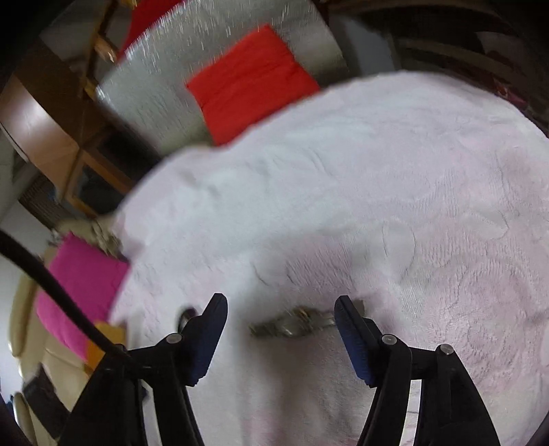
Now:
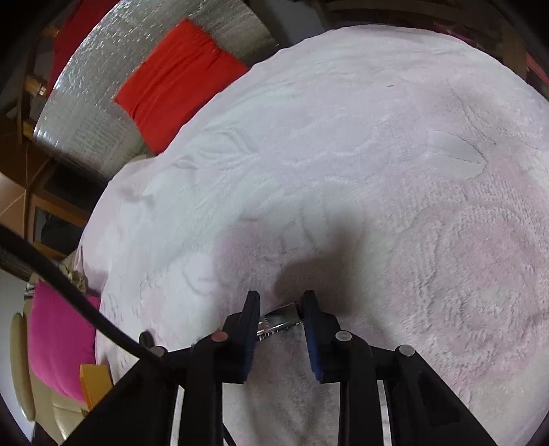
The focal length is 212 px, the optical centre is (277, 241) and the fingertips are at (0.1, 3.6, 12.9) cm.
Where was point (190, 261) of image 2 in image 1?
[263, 256]
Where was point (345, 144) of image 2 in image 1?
[409, 192]
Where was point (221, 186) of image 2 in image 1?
[299, 198]
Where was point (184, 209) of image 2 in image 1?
[256, 208]
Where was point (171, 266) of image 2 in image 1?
[240, 255]
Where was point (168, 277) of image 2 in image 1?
[234, 264]
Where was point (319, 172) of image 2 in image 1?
[387, 211]
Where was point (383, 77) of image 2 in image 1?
[446, 138]
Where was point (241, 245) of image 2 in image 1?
[315, 252]
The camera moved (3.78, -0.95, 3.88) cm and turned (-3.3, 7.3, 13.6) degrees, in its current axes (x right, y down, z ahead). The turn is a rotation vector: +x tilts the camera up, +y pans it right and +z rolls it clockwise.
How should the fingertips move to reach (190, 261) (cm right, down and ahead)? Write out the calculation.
Same point in image 1: (263, 256)
Lens distortion: too large to triangulate
Estimated depth: about 18.3 cm
Right of the camera: about -8.0 cm
Down from the camera: about 1.9 cm
From the fingertips = (right, down, depth) - fingertips = (-8.0, 1.9, 18.3) - (0.1, 3.6, 12.9) = (-8.1, -1.7, 5.4) cm
Between the fingers? no
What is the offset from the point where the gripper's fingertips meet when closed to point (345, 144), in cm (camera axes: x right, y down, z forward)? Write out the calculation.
Same point in image 1: (409, 192)
Lens distortion: too large to triangulate
Estimated depth: about 14.5 cm
Right of the camera: about 5.2 cm
Down from the camera: about -7.5 cm
From the fingertips = (right, down, depth) - fingertips = (5.2, -7.5, 14.5) - (0.1, 3.6, 12.9) = (5.1, -11.1, 1.6) cm
Between the fingers? no
